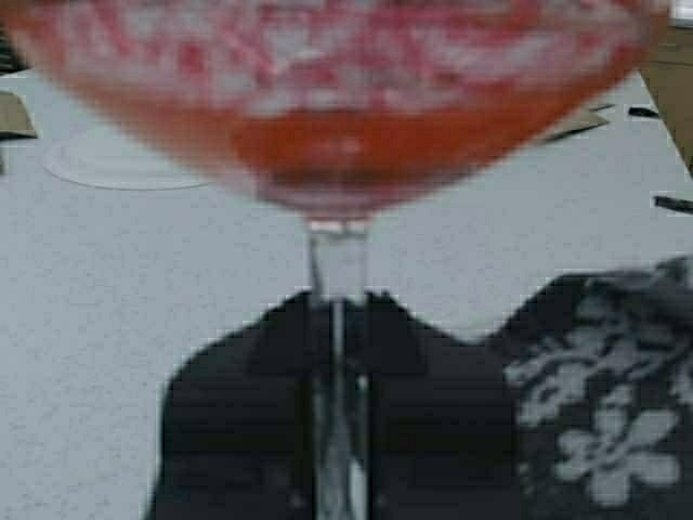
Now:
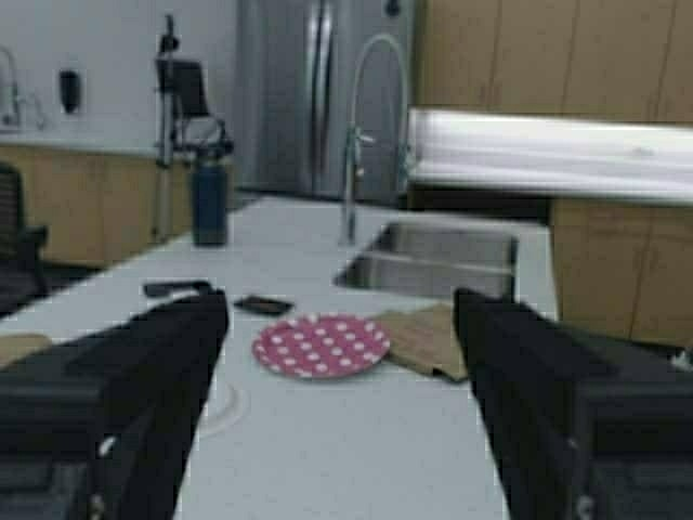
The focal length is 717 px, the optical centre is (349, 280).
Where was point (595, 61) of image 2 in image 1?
out of view
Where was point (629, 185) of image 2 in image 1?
out of view
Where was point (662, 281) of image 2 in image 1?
out of view
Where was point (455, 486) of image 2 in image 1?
[561, 233]
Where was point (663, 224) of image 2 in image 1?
out of view
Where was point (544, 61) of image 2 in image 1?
out of view
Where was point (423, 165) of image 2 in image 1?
out of view
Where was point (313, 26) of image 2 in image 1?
out of view
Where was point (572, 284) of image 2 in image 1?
hidden
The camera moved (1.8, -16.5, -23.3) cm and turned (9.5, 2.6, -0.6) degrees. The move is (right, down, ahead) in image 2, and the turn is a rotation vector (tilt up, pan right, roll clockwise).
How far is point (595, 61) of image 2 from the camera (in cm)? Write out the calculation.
In image 1: out of view, so can't triangulate
Estimated depth ~ 342.6 cm
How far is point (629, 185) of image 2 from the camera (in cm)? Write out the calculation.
In image 1: out of view, so can't triangulate
Estimated depth ~ 349.4 cm
